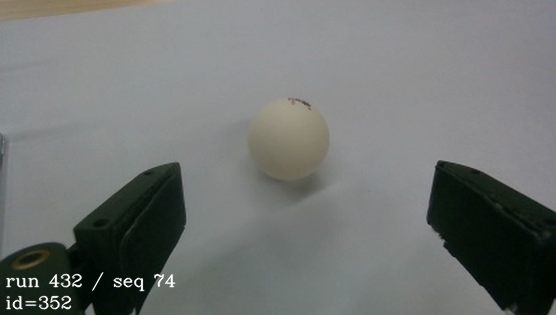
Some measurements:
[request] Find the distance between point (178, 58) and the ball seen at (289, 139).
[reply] About 0.121 m.
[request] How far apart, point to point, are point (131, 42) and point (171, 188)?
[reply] About 0.164 m.
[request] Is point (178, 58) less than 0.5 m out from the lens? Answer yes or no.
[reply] Yes.
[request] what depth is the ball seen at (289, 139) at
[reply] About 0.123 m.
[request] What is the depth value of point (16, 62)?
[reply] About 0.177 m.
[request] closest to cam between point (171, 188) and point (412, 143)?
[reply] Point (171, 188).
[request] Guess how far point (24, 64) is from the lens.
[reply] About 0.177 m.
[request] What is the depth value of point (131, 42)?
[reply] About 0.202 m.
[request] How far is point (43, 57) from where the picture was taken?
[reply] About 0.183 m.
